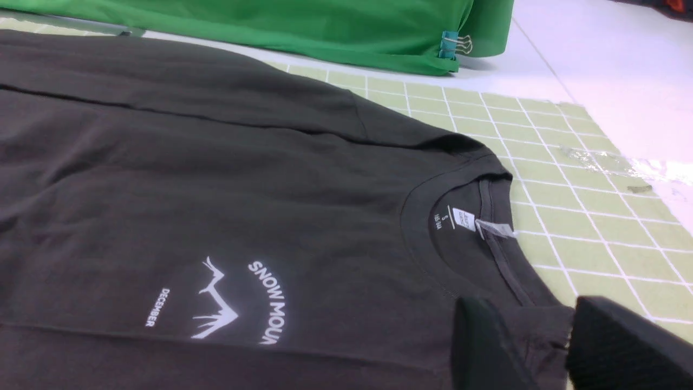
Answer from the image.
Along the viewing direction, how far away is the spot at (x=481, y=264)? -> 14.3 in.
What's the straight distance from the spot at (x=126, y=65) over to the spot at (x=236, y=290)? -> 13.3 in.
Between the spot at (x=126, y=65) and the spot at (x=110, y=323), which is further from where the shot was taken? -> The spot at (x=126, y=65).
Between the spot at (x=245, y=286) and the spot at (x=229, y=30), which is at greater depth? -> The spot at (x=229, y=30).
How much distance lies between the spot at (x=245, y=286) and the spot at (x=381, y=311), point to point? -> 3.5 in.
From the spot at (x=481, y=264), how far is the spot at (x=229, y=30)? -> 18.0 in.
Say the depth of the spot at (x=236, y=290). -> 12.2 in.
